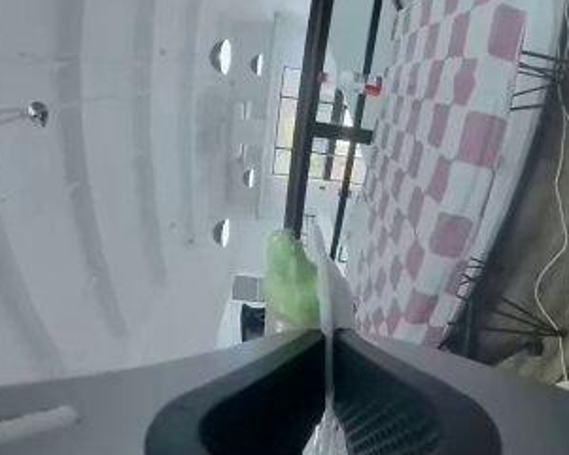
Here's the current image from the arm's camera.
| depth at the point at (543, 187) | 91.0 cm |
| front-most of the point at (380, 214), the point at (477, 308) | the point at (380, 214) |
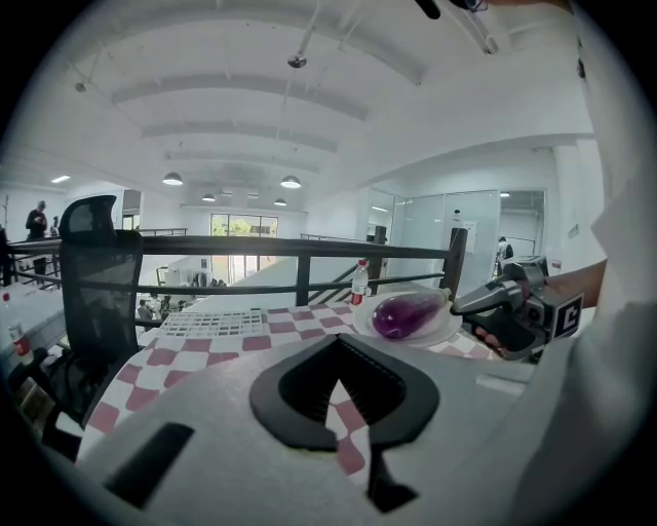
| depth at the point at (344, 148) | 371.9 cm |
| front-most of the point at (465, 351), the point at (335, 161) | the point at (465, 351) |
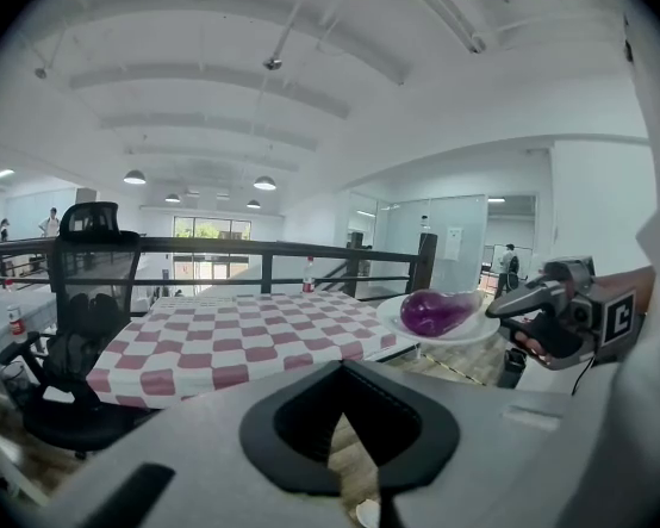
| depth at the point at (298, 342) | 54.8 cm |
| front-most of the point at (337, 143), the point at (390, 185) | the point at (337, 143) |
